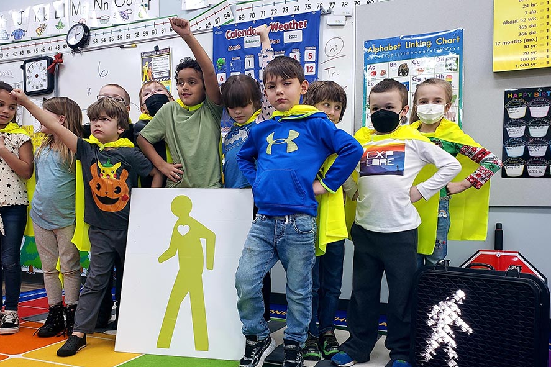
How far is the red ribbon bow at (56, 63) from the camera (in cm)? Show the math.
Edges: (61, 53), (50, 73)
Real size: about 18.1 cm
Apparent size = sqrt((61 - 50)^2 + (73 - 53)^2) = 23 px
Focal length: about 470 px
Depth = focal length * real size / apparent size = 470 * 18.1 / 23 = 369.9 cm
